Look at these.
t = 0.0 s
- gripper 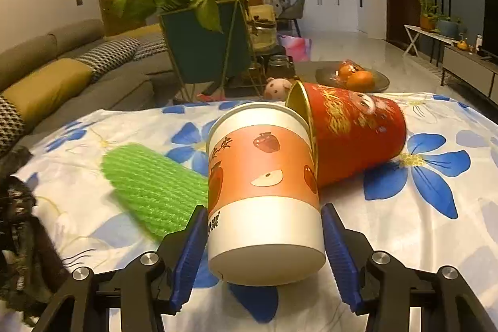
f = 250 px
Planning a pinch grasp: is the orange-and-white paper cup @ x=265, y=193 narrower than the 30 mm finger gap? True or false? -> false
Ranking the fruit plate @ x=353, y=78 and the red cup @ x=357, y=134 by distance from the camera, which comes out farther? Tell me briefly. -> Probably the fruit plate.
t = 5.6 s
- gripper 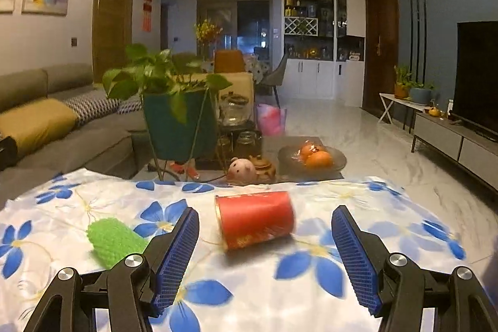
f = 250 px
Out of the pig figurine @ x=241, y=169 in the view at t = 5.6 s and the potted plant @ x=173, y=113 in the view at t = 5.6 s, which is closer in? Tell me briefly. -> It looks like the potted plant is nearer.
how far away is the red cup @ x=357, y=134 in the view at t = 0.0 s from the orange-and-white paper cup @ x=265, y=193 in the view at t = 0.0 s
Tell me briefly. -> Around 82 mm, point to point.
